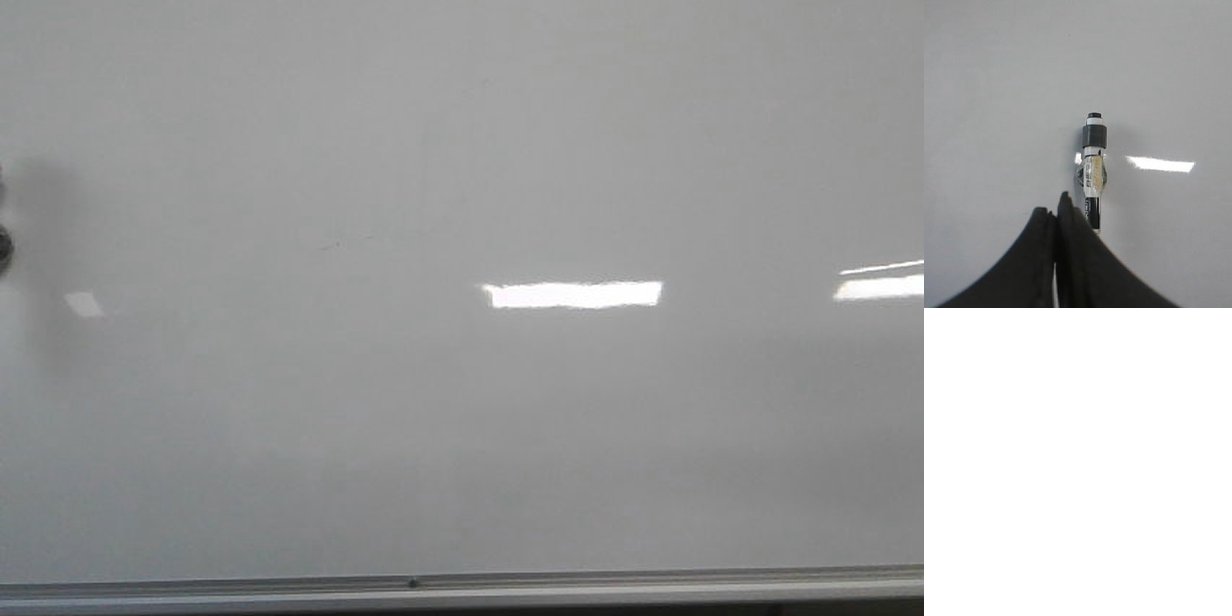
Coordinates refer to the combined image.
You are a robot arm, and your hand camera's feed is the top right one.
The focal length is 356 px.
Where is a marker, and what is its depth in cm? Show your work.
Pixel: (1092, 164)
Opposite edges: (1077, 171), (1106, 171)
Size in pixels = 1106 − 1077 = 29 px
True size ≈ 2.8 cm
Depth = focal length × true size ÷ size in pixels = 356 × 2.8 ÷ 29 = 34.4 cm
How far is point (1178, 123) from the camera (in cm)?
36.9
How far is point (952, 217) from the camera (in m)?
0.351
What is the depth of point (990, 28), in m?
0.373
